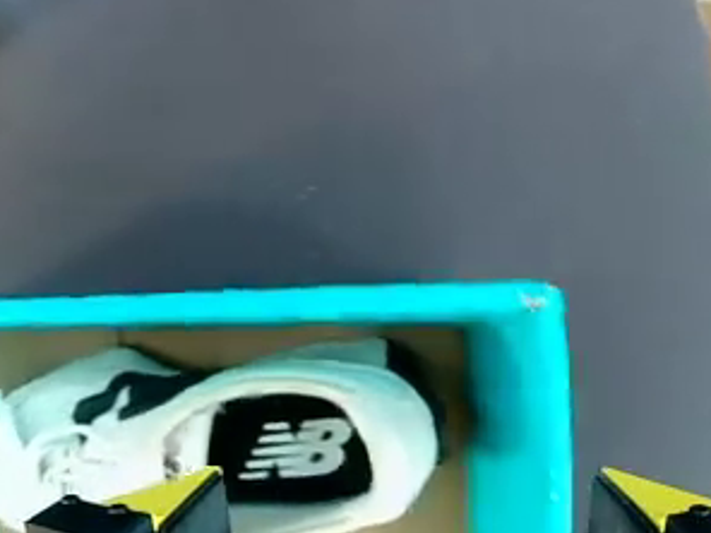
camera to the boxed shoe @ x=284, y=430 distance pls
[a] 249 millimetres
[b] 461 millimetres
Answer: a
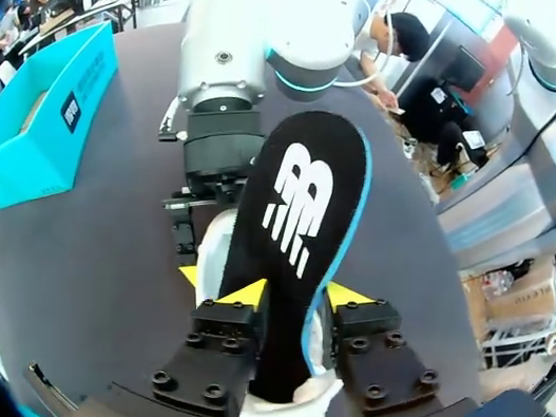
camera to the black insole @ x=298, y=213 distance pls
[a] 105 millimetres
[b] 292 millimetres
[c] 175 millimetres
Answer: a
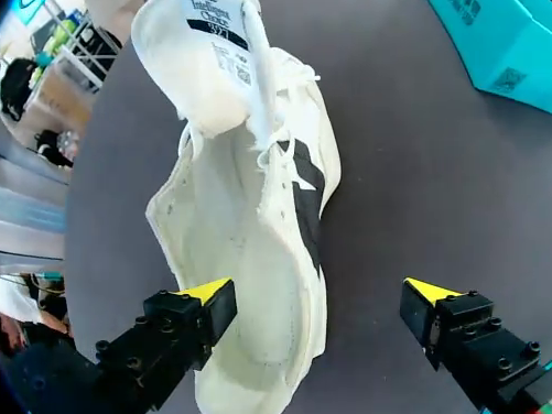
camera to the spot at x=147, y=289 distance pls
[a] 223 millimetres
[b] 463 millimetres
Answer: a
